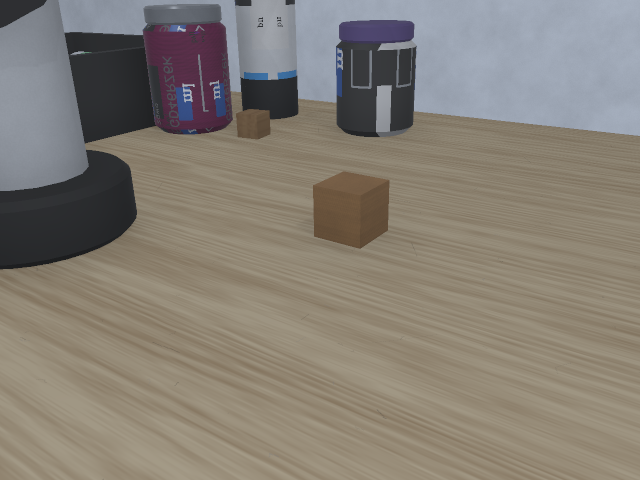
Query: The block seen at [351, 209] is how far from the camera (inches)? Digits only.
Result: 11.9
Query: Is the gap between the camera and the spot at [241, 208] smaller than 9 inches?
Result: No
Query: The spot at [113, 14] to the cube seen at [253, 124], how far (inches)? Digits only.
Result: 26.9
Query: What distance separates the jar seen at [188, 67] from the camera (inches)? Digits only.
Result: 20.5
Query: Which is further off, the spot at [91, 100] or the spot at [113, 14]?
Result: spot at [113, 14]
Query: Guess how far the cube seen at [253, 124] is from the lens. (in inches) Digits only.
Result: 20.7
